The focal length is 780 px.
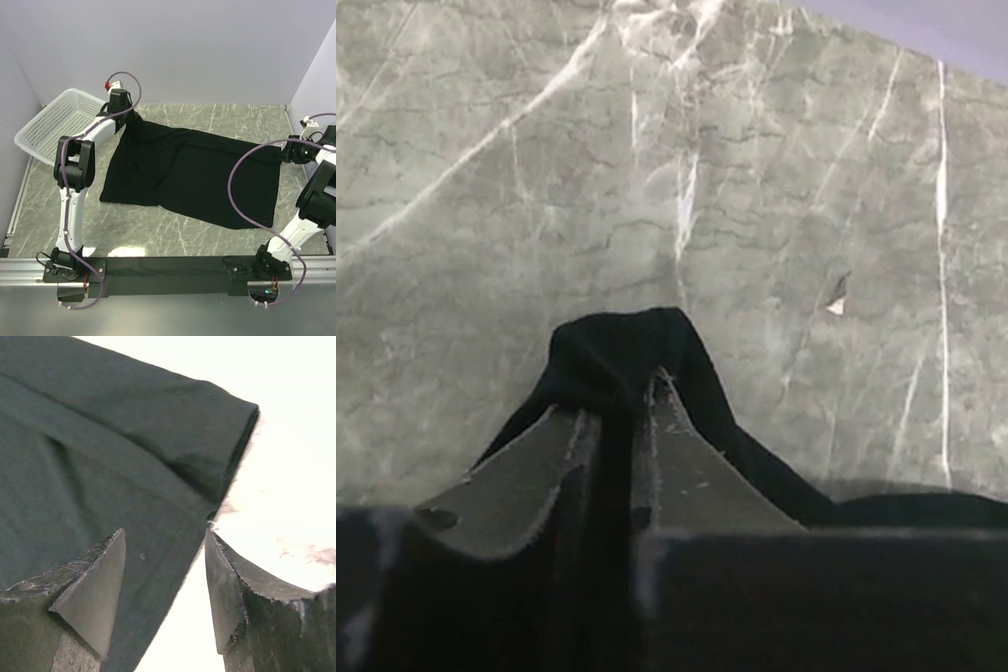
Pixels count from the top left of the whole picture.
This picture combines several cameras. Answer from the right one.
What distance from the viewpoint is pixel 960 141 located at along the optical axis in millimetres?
275

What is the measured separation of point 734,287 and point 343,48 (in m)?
0.126

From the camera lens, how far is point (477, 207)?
0.203 m

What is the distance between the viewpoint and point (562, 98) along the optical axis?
8.35 inches

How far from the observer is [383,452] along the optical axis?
0.636 ft

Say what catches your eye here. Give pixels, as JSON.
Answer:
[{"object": "t-shirt", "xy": [624, 349]}]

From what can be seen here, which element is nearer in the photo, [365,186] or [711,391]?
[365,186]

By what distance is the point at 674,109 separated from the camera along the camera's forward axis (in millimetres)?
227

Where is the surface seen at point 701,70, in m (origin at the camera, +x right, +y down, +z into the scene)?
(0.009, -0.080, 0.231)

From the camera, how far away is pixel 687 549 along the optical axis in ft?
0.125

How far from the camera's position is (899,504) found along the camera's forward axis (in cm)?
26.0

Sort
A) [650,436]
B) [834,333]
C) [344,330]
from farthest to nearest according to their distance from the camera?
[834,333]
[344,330]
[650,436]

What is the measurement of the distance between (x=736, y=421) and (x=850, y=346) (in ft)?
0.157

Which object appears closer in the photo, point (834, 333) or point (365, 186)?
point (365, 186)

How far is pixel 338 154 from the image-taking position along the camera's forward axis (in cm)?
18.8

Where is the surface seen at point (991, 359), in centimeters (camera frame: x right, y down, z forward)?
(11.4, 0.8, 28.1)

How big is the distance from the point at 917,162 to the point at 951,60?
0.042m
